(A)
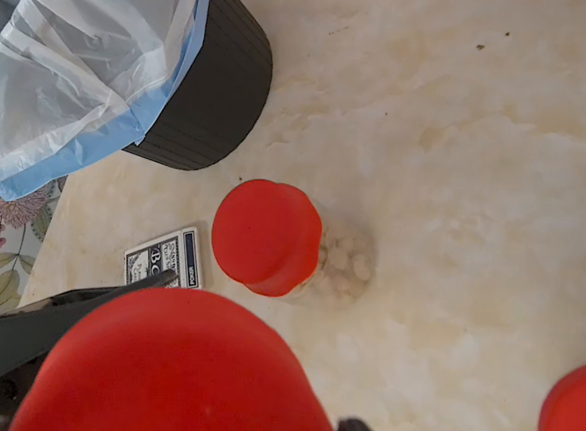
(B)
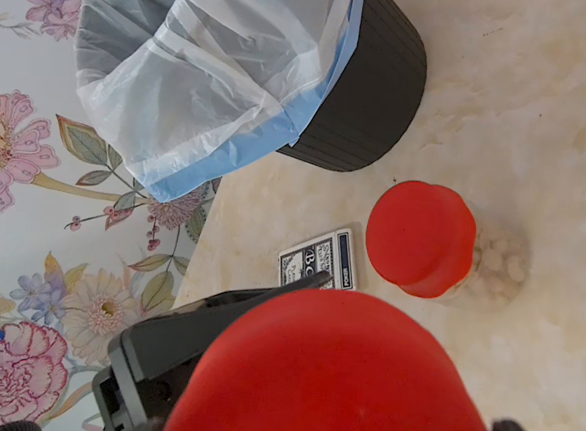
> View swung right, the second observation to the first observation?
Yes.
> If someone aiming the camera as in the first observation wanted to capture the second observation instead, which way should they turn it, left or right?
Left.
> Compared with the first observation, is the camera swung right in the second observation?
No.
